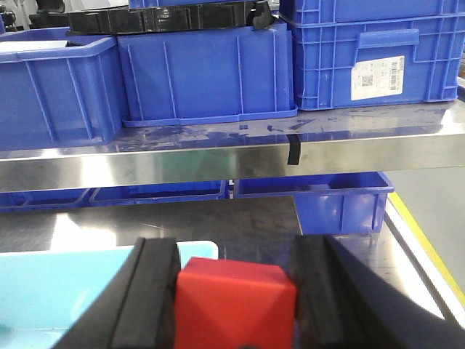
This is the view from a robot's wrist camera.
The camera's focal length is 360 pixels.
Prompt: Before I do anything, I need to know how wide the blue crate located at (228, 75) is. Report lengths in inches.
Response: 7 inches

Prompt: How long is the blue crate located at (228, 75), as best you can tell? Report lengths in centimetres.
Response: 33 centimetres

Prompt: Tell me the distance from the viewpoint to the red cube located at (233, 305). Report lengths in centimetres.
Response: 10 centimetres

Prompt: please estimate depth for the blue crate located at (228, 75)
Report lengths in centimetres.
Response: 70 centimetres

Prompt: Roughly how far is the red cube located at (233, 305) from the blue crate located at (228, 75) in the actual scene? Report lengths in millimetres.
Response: 638 millimetres

